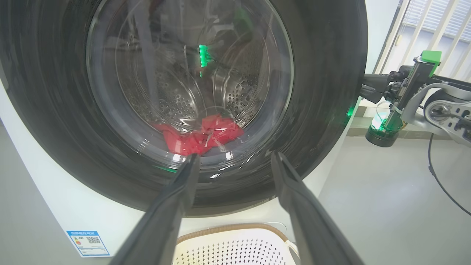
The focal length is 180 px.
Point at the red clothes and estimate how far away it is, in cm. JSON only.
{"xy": [200, 138], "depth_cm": 38.6}
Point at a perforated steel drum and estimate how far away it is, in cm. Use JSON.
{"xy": [177, 103], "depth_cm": 36.6}
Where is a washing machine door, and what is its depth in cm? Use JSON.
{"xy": [48, 110], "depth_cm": 22.7}
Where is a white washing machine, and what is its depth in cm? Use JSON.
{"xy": [55, 206], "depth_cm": 33.9}
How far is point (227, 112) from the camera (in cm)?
37.8
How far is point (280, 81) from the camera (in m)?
0.30
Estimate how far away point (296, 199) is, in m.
0.07
